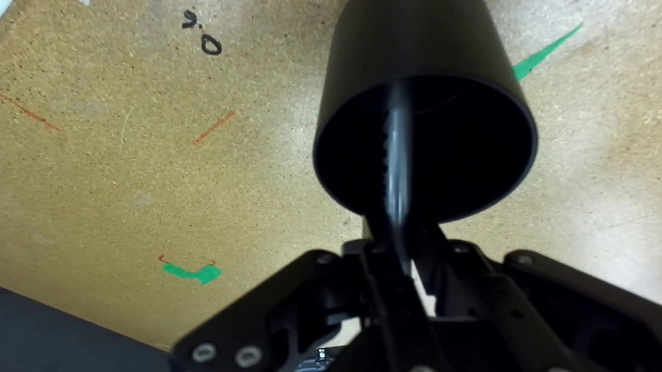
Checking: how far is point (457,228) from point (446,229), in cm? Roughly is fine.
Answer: They're about 1 centimetre apart.
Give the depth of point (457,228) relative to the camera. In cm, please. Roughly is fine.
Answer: About 36 centimetres.
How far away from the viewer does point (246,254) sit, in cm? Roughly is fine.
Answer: I'd say 44 centimetres.
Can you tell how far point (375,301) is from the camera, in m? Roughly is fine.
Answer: Roughly 0.10 metres from the viewpoint.
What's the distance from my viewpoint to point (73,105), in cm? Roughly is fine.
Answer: Close to 30 centimetres.
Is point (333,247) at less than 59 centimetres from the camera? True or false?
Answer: True.
